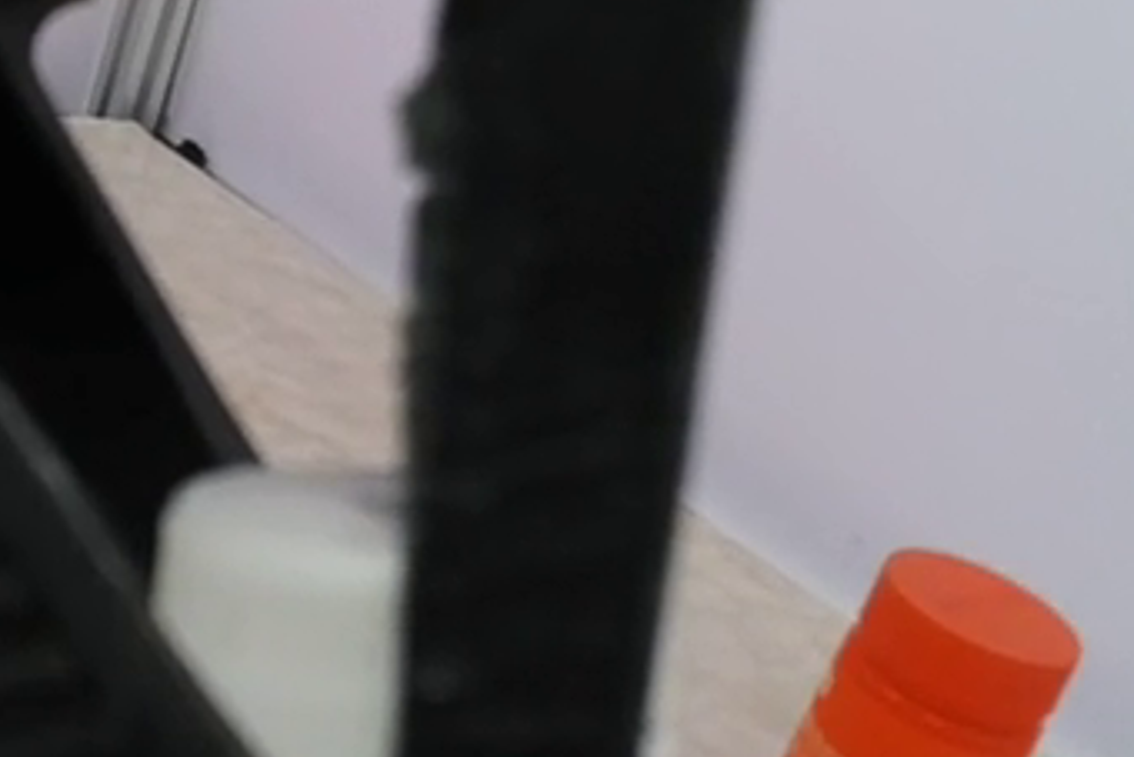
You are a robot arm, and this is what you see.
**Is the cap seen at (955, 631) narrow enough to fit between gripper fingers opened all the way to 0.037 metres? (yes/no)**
no

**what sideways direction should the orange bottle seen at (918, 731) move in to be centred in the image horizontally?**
left

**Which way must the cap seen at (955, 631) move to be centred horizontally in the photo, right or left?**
left

